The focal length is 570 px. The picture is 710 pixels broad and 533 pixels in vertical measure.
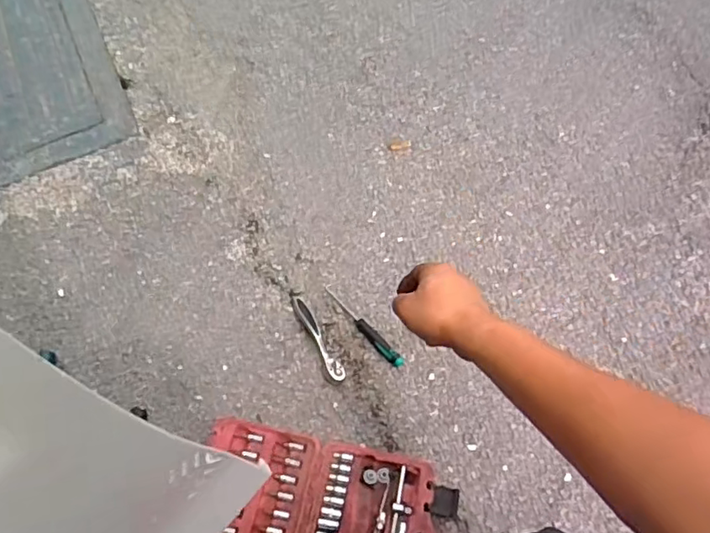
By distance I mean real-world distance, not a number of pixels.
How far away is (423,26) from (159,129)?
54.8cm

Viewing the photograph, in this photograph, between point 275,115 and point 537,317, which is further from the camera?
point 275,115

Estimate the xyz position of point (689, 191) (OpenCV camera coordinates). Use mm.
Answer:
(556, -125, 963)

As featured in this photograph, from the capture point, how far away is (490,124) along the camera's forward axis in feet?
3.350

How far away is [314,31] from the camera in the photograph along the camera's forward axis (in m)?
1.135

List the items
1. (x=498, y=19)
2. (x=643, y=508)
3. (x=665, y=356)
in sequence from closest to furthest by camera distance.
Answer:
1. (x=643, y=508)
2. (x=665, y=356)
3. (x=498, y=19)

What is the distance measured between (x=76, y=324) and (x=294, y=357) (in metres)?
0.349

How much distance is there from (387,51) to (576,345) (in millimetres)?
646

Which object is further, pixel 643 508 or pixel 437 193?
pixel 437 193

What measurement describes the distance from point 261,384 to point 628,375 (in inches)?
20.82

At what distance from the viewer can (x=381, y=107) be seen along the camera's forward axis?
1042 millimetres

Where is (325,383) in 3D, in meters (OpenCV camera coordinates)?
(-0.043, 0.169, 0.828)

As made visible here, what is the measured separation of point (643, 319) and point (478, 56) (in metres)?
0.566

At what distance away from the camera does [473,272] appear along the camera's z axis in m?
0.897

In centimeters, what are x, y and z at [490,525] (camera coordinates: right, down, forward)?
(17.3, 33.1, 73.7)

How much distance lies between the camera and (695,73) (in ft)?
3.514

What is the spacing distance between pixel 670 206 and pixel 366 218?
49.7 cm

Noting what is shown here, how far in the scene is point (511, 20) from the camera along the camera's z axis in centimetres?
113.5

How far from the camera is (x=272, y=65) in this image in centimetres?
109.8

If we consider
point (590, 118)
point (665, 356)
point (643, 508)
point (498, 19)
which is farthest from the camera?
point (498, 19)

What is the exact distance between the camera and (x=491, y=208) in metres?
0.945

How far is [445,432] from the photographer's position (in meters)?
0.789

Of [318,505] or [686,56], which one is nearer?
[318,505]
